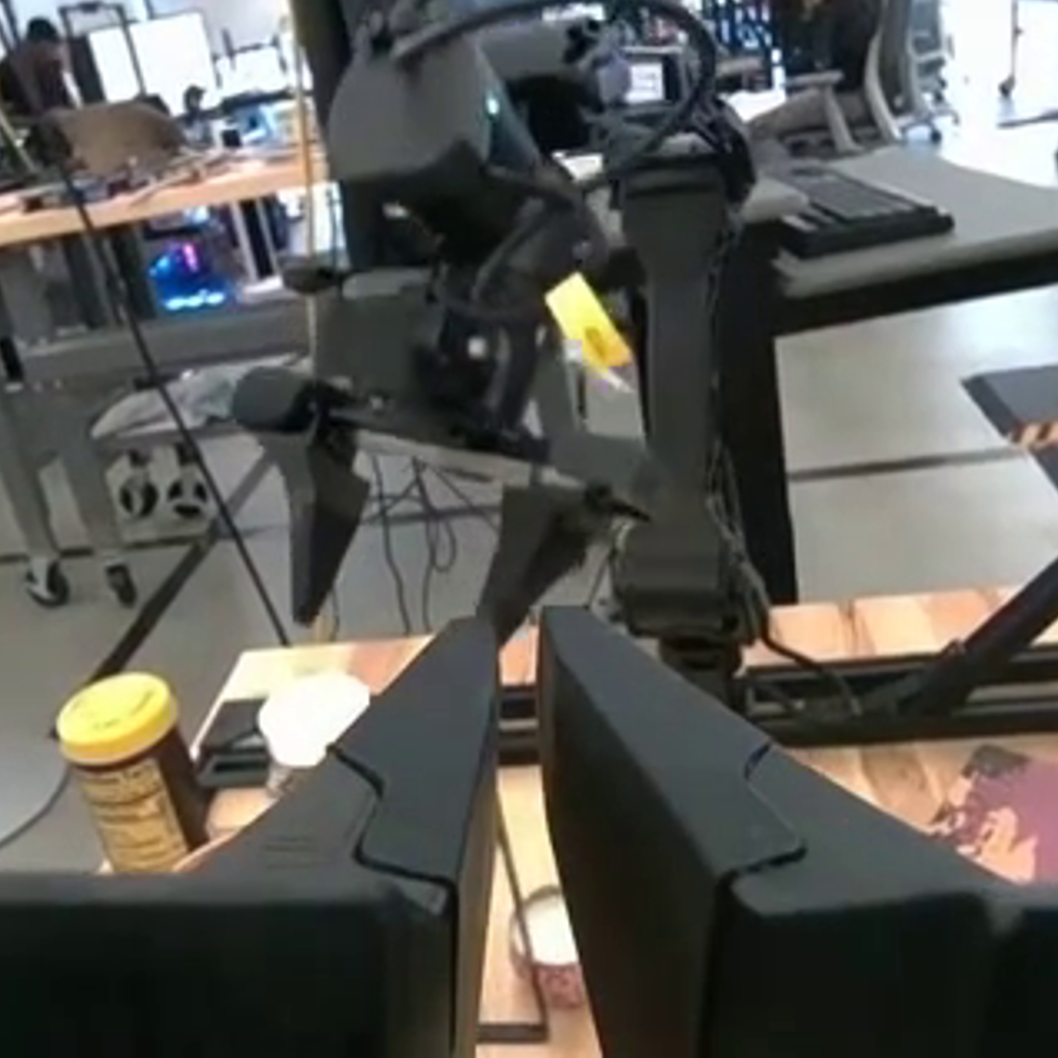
- If a finger tracing straight across the picture must touch the lid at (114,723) before the book, does it start from the left or right?
- Left.
- If the lid were in the middle of the frame, which direction, left or right, would the camera turn to put the book there instead?
- Right.
